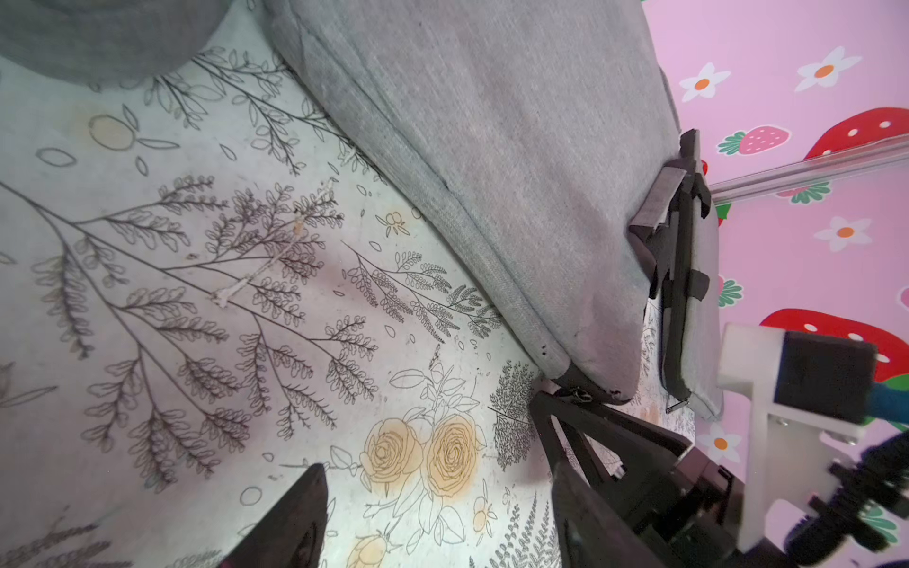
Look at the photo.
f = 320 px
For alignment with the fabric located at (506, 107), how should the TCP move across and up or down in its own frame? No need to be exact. 1 inch right and 4 inches up, then it's aligned.
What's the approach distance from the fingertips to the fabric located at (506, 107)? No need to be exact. 5 inches from the fingertips.
